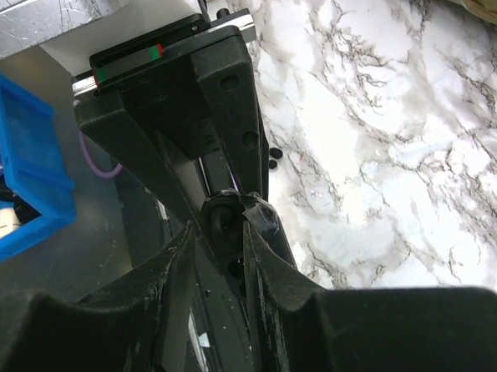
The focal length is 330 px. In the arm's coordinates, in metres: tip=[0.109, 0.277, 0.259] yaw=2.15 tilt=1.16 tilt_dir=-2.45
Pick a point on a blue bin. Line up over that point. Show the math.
Blue bin: pixel (32, 159)
Where the gripper would land: (229, 238)
Gap right in the picture ≈ -0.303 m
Gap up in the picture ≈ 0.134 m
Picture right, in the arm's axes = (cos(yaw), sin(yaw)) = (cos(2.15), sin(2.15)) = (-0.547, 0.837)
Picture up, in the arm's axes = (-sin(yaw), cos(yaw)) = (-0.837, -0.547)
Move = gap right × picture right + gap up × picture up = -0.303 × (-0.547, 0.837) + 0.134 × (-0.837, -0.547) = (0.054, -0.327) m
Target = tip + move = (0.109, 0.277) + (0.054, -0.327) = (0.163, -0.050) m
Distance to move = √(0.054² + (-0.327)²) = 0.331 m
Lined up already (within 0.02 m)? 0.331 ≥ 0.02, so no
